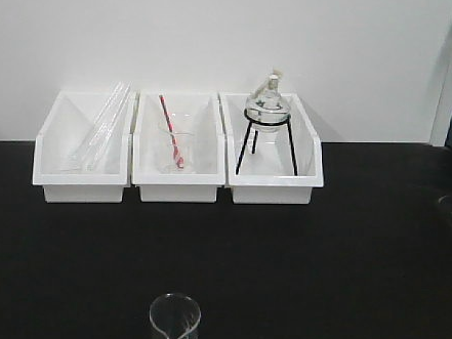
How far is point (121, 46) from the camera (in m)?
0.97
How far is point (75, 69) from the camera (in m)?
0.99
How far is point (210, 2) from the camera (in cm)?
93.8
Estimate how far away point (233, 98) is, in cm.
100.1
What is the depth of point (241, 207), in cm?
85.9
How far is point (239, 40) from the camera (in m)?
0.96
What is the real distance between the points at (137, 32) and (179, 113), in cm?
18.2
